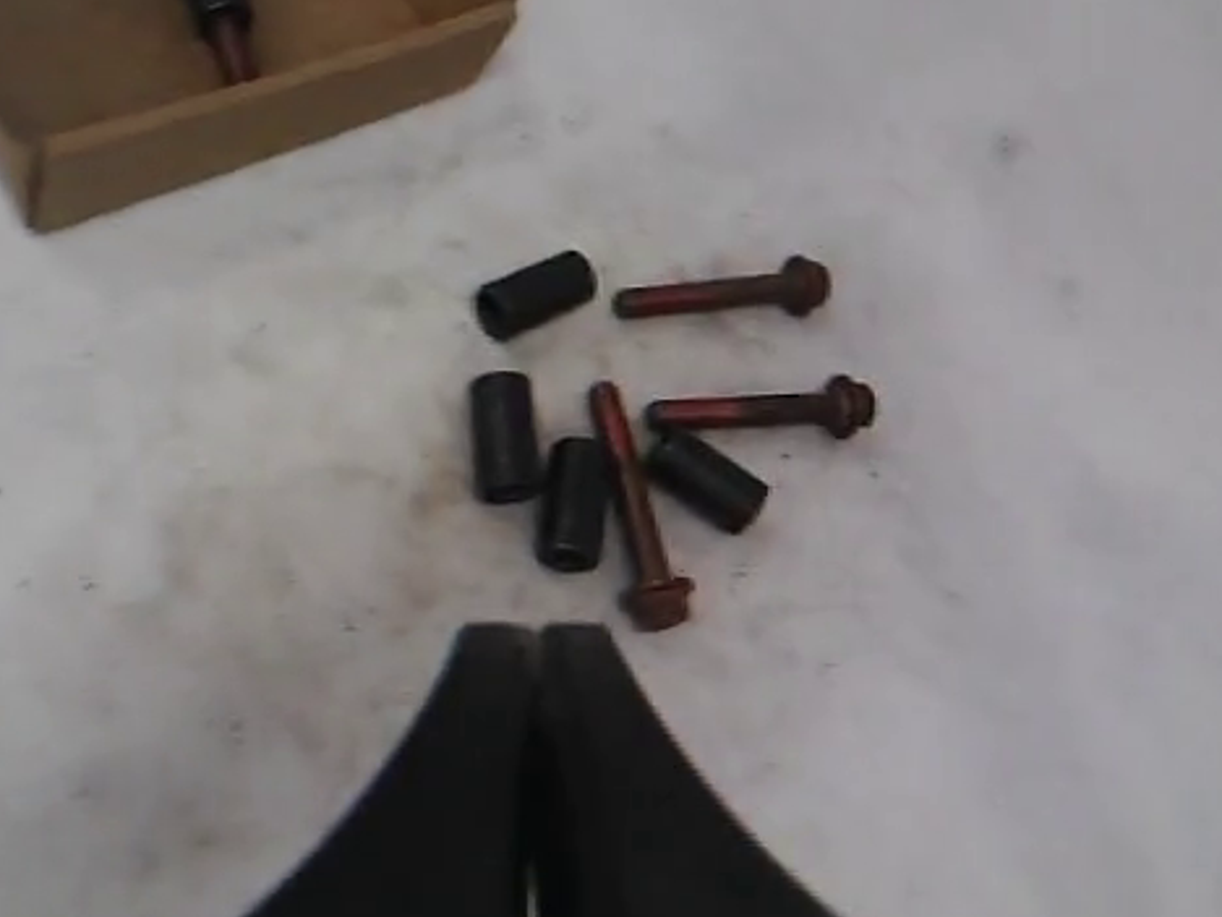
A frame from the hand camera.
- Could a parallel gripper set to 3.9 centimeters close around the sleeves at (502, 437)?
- yep
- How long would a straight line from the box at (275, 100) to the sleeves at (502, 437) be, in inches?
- about 4.4 inches
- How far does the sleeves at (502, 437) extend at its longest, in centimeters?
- about 3.6 centimeters
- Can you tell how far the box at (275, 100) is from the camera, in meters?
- about 0.353 meters
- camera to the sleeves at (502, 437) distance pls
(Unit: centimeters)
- about 34.8 centimeters
